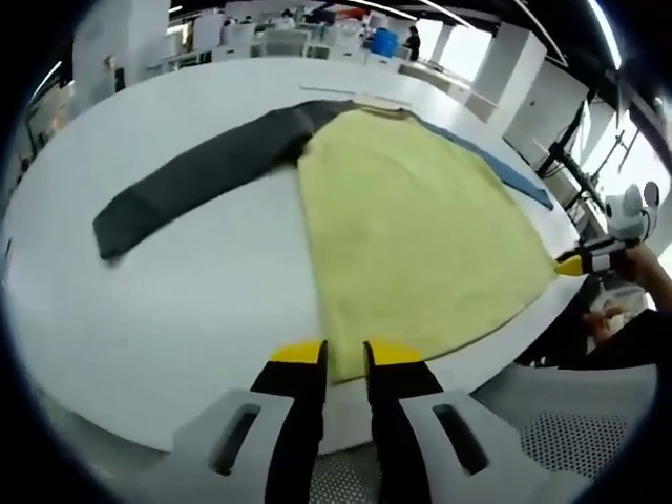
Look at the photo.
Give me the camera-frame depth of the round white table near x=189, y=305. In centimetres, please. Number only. 12
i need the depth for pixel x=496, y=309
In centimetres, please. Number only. 17
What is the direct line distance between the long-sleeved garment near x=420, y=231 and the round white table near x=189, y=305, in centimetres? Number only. 20
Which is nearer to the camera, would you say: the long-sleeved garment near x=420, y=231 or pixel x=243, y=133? long-sleeved garment near x=420, y=231
